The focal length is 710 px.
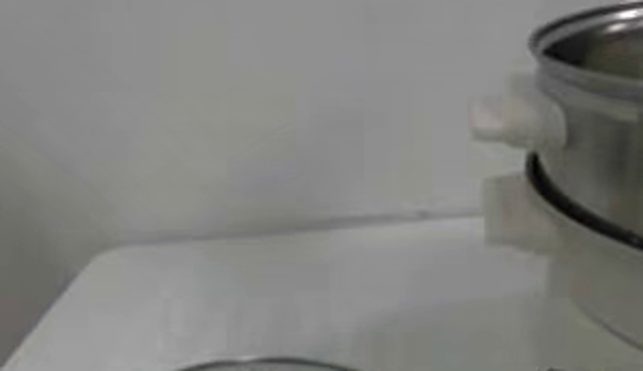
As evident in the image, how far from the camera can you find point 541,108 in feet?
1.104

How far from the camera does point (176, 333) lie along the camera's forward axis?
569mm

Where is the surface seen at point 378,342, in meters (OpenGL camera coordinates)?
(0.043, -0.117, -0.520)

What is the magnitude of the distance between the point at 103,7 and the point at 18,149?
173 millimetres

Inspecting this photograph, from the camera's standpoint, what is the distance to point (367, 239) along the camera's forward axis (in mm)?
690

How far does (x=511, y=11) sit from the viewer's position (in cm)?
63.4

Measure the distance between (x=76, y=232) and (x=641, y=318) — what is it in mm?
600

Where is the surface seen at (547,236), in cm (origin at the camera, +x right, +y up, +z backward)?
(11.5, -2.6, -35.0)

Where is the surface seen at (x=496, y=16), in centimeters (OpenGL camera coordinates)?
(16.0, 15.3, -63.7)

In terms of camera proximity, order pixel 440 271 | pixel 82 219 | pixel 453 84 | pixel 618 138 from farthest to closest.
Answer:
pixel 82 219 > pixel 453 84 > pixel 440 271 > pixel 618 138

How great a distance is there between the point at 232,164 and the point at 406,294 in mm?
234

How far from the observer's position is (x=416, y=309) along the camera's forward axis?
55.5 centimetres

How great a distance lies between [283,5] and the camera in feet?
2.137

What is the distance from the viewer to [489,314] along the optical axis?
21.06 inches

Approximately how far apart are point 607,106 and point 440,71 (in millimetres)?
377

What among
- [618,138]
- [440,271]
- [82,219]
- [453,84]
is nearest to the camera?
[618,138]

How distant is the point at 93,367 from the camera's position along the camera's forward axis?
538mm

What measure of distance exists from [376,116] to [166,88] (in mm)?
202

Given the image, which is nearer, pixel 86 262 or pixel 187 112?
pixel 187 112

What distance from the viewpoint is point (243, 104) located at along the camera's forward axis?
688 mm

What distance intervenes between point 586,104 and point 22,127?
580 millimetres

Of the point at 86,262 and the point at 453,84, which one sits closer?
the point at 453,84

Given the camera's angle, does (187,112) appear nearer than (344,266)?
No
